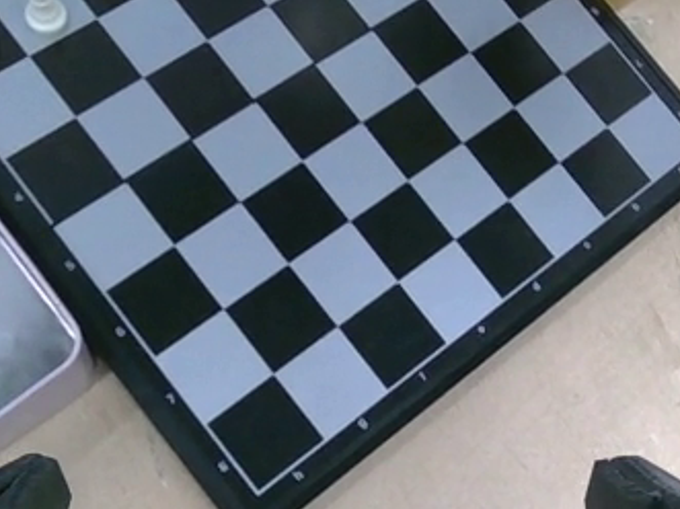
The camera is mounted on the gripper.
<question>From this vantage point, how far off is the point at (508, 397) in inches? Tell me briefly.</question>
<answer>The point at (508, 397) sits 14.5 in from the camera.</answer>
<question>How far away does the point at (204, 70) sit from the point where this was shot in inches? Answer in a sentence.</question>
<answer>The point at (204, 70) lies at roughly 14.7 in from the camera.</answer>
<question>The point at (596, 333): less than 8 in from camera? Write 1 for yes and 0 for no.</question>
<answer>0</answer>
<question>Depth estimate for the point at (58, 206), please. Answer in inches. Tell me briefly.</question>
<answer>The depth of the point at (58, 206) is 13.5 in.</answer>
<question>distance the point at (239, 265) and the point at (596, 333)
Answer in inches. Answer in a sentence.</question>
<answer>The direct distance between the point at (239, 265) and the point at (596, 333) works out to 6.3 in.</answer>
